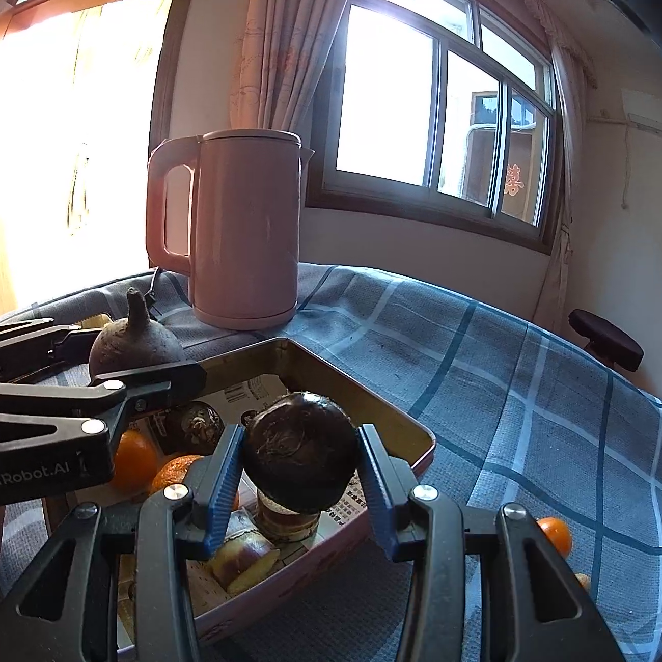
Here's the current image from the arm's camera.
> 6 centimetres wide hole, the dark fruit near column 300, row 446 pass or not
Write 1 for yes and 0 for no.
1
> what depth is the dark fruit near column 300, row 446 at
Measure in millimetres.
Roughly 101 millimetres from the viewpoint.
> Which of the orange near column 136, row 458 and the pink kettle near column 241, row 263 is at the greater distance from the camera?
The pink kettle lies farther out.
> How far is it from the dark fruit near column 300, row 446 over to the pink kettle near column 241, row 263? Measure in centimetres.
About 27.4 centimetres.
